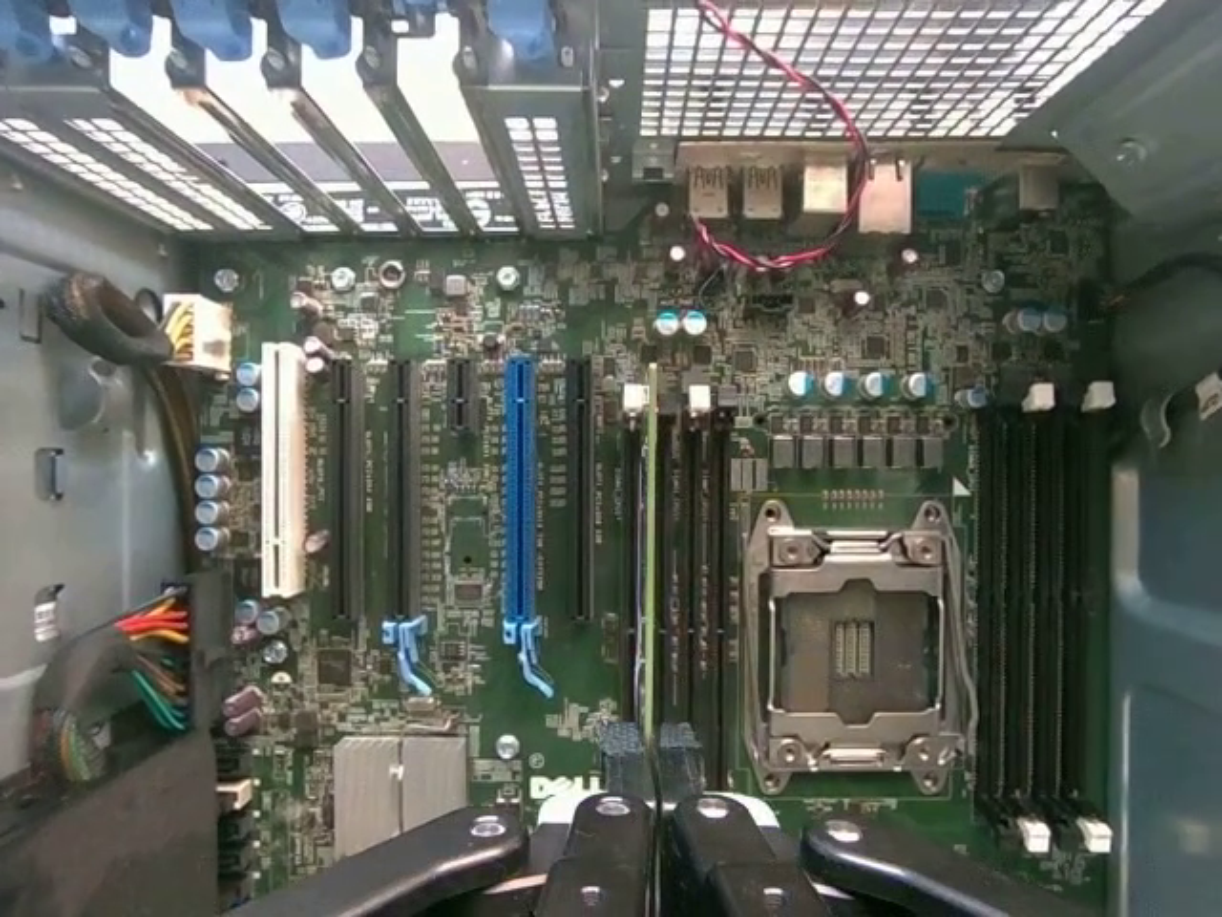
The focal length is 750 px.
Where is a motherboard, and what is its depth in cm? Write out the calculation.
Location: (548, 495)
Edges: (205, 538), (1099, 543)
Size in pixels = √((1099 - 205)² + (543 - 538)²) = 894 px
Physical size ≈ 31.3 cm
Distance from the camera = focal length × physical size / size in pixels = 750 × 31.3 / 894 = 26.3 cm
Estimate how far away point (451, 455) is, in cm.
26.6
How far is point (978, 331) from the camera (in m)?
0.26
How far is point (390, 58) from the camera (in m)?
0.16
